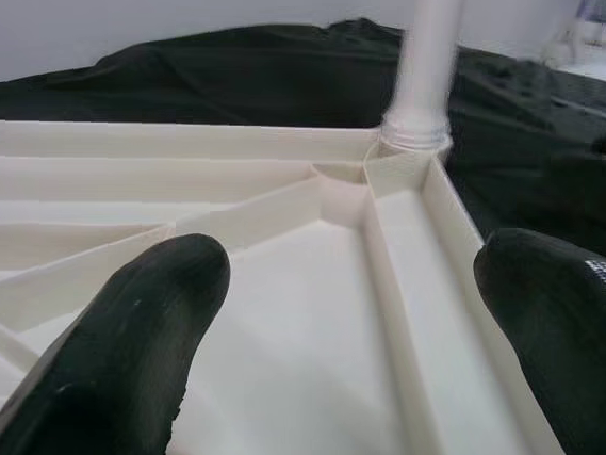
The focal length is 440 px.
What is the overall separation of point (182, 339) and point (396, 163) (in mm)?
234

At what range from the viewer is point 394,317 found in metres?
0.20

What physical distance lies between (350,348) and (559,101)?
44.5 centimetres

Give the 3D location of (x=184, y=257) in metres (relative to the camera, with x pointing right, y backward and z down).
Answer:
(-0.023, -0.085, 0.006)

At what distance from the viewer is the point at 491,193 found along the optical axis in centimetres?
29.6

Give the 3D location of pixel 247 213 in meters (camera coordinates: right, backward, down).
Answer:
(-0.030, -0.241, -0.008)

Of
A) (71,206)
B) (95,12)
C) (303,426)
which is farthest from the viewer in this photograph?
(95,12)

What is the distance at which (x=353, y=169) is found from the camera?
0.28m

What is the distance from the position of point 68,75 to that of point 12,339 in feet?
1.13

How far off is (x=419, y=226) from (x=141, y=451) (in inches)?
9.01

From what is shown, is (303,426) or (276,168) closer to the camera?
(303,426)

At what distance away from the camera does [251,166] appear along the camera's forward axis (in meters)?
0.27

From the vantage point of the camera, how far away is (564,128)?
419 millimetres

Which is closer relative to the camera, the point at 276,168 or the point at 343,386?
the point at 343,386

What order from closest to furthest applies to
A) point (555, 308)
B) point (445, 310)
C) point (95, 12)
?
point (555, 308) → point (445, 310) → point (95, 12)

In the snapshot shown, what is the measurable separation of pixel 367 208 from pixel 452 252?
0.05 m

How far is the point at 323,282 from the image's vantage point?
0.22 m

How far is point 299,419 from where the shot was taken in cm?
16.1

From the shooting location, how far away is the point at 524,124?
14.96 inches

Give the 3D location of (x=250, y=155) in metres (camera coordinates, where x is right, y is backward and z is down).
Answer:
(-0.036, -0.305, -0.050)

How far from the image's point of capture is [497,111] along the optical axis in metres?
0.40

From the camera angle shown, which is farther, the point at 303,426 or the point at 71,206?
the point at 71,206
